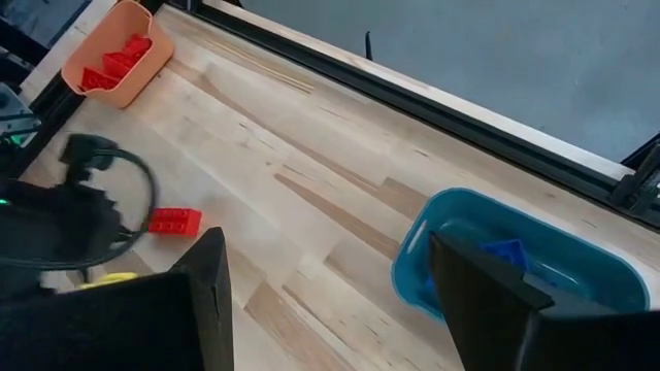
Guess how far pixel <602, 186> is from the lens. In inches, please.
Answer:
Approx. 11.1 inches
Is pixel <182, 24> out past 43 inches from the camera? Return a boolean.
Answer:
False
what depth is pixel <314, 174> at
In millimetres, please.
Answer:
Approx. 383 millimetres
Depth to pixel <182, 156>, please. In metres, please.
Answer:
Approx. 0.452 metres
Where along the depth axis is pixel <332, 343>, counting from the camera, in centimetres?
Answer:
Approx. 31.8 centimetres
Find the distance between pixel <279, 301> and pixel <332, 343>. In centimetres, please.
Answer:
Approx. 6.9 centimetres
